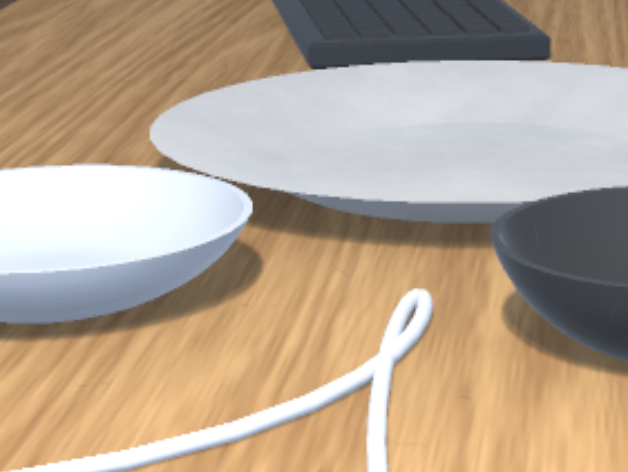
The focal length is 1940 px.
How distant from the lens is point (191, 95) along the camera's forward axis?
0.97 m

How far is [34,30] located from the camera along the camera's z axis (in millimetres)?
1155

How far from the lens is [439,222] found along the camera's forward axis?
2.394 feet

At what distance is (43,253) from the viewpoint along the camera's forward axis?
2.266 ft

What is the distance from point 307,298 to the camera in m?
0.65

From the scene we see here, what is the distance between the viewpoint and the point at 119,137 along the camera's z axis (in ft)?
2.89

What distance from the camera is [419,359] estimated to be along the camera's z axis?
23.00 inches
